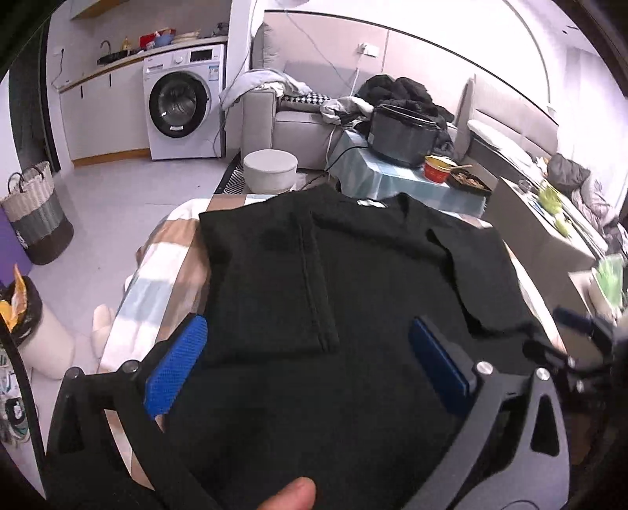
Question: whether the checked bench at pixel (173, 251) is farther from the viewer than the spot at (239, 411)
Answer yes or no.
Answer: Yes

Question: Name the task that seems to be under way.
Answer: Folding a black T-shirt

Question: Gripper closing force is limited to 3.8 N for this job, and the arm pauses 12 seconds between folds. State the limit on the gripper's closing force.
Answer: 3.8 N

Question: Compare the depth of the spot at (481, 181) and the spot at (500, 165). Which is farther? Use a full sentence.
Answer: Out of the spot at (481, 181) and the spot at (500, 165), the one further from the camera is the spot at (500, 165).

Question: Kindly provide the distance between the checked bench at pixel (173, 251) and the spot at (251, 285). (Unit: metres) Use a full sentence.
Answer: The checked bench at pixel (173, 251) and the spot at (251, 285) sit about 0.15 metres from each other.

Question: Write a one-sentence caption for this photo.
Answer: A black garment lies on a checked surface in front of a gripper, with a lived-in room behind it.

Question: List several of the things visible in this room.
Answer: Black T-shirt, washing machine, sofa, woven basket, black pot, white stool

